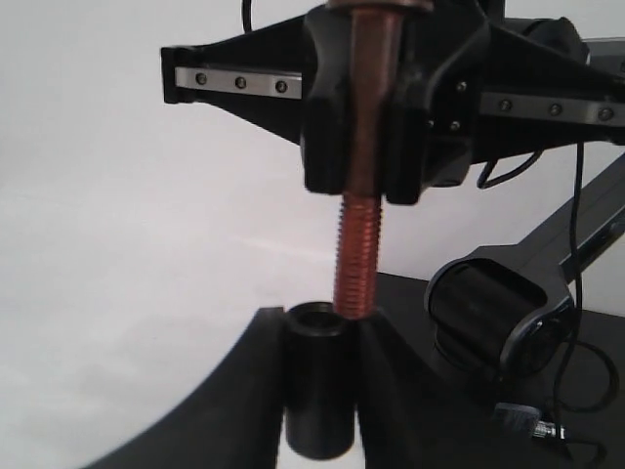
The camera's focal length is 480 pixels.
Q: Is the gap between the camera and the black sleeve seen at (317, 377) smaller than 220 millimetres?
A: yes
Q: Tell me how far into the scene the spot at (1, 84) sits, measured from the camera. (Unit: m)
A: 0.680 metres
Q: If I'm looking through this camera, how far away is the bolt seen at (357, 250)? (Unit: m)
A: 0.098 metres
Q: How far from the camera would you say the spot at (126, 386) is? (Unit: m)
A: 0.432 metres
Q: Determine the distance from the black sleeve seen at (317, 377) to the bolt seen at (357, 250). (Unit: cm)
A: 2.9 centimetres
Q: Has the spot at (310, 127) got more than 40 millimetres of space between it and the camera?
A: yes
